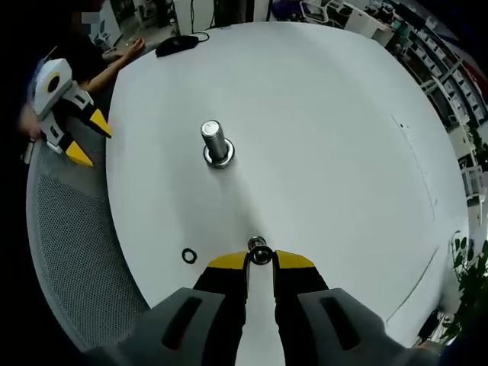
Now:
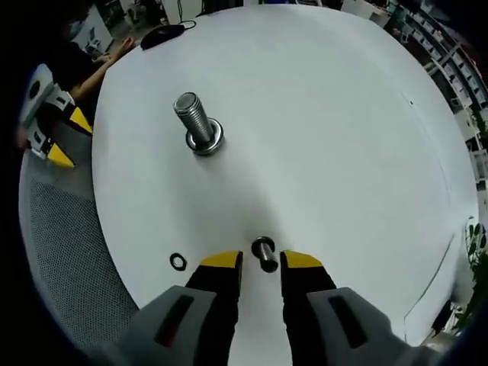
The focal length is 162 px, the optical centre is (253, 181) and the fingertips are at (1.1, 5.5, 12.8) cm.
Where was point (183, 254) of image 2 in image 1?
[194, 249]
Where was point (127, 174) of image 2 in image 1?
[142, 176]
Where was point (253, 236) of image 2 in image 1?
[250, 236]
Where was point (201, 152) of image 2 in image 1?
[215, 165]
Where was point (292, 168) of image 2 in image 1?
[288, 184]
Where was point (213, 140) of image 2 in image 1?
[226, 157]
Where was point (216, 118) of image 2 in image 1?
[229, 138]
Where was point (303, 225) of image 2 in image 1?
[293, 230]
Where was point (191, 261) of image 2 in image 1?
[200, 256]
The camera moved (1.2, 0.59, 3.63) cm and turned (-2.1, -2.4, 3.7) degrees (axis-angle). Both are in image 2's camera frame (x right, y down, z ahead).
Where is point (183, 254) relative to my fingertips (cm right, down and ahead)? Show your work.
Match in image 1: (194, 249)
Lens distortion: too large to triangulate
Depth ≈ 13.7 cm
Right of the camera ≈ -7.0 cm
Down from the camera ≈ 7.2 cm
Offset = (right, down, depth) − fingertips = (-7.0, 7.2, 13.7) − (1.1, 5.5, 12.8) = (-8.1, 1.7, 0.9) cm
Is that point where the fingertips would close? no
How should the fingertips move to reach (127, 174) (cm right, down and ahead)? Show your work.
Match in image 1: (142, 176)
Lens distortion: too large to triangulate
Depth ≈ 15.3 cm
Right of the camera ≈ -15.5 cm
Down from the camera ≈ -0.8 cm
Offset = (right, down, depth) − fingertips = (-15.5, -0.8, 15.3) − (1.1, 5.5, 12.8) = (-16.6, -6.3, 2.5) cm
Is that point where the fingertips would close? no
